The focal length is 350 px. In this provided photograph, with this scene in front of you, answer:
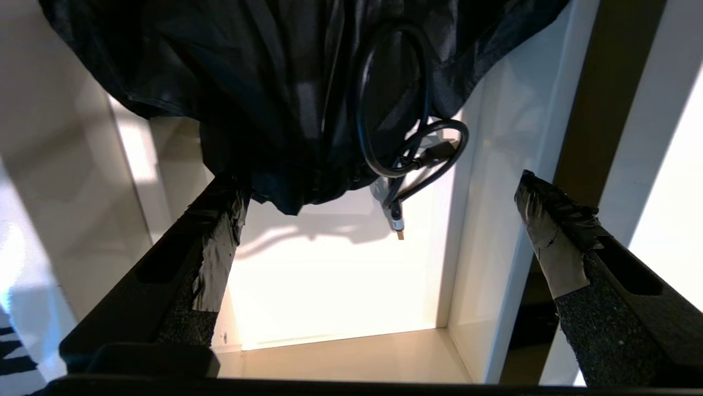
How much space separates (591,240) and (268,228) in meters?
0.189

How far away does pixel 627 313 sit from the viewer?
0.073 meters

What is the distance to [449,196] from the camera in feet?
0.808

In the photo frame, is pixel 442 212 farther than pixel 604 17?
Yes

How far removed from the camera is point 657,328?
0.226 feet

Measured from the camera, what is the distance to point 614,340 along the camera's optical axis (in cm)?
7.7

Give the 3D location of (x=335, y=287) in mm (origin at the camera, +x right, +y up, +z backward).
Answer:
(-14, -67, -271)

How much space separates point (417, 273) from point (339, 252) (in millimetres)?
68

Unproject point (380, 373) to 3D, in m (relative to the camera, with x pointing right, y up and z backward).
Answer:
(0.020, -0.133, -0.269)

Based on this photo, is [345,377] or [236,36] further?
[345,377]

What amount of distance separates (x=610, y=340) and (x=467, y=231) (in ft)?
0.587

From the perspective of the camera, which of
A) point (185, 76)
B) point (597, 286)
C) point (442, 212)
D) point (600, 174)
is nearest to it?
point (597, 286)

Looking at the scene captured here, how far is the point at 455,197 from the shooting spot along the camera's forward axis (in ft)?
0.811

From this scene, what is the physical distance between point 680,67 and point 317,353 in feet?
0.896

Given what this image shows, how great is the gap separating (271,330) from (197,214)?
0.210 m

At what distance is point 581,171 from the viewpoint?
157 millimetres

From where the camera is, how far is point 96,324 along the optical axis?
65mm

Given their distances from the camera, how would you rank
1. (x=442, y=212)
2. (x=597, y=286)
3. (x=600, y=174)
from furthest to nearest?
(x=442, y=212) → (x=600, y=174) → (x=597, y=286)

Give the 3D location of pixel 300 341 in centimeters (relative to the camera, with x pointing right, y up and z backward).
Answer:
(-4.4, -11.7, -29.0)

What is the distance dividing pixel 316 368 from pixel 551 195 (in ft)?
0.749

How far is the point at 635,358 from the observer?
2.78 inches

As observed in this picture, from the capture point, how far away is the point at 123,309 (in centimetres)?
6.8
